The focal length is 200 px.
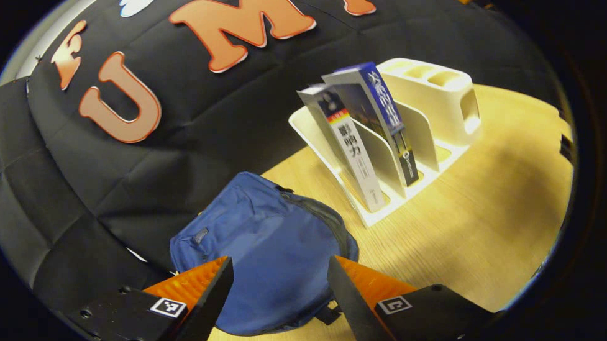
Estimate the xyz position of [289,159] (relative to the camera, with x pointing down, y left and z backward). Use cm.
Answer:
(-4.6, 5.2, -72.2)

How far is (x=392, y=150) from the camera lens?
0.982ft

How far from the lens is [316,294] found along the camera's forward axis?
214 mm

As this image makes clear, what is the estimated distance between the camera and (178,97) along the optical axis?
0.46m

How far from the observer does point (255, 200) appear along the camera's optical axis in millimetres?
425

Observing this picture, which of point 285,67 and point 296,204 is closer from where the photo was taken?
point 296,204

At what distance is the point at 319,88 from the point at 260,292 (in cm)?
33.8

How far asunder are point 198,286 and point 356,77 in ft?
1.03

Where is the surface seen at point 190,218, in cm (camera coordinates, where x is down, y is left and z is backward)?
(23.8, 47.6, -72.7)

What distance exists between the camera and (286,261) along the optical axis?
0.909ft

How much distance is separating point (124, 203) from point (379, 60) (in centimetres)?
119.3

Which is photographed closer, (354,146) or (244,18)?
(354,146)

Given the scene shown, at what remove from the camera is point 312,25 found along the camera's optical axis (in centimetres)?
46.7

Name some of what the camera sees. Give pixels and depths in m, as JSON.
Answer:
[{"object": "white bookshelf", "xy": [432, 95], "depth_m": 0.299}, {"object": "blue schoolbag", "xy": [267, 257], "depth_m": 0.294}]

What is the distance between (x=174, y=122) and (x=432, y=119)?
2.243 ft

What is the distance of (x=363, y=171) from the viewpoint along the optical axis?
29.3 centimetres

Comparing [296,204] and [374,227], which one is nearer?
[374,227]

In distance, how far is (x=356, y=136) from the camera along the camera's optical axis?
0.27 metres
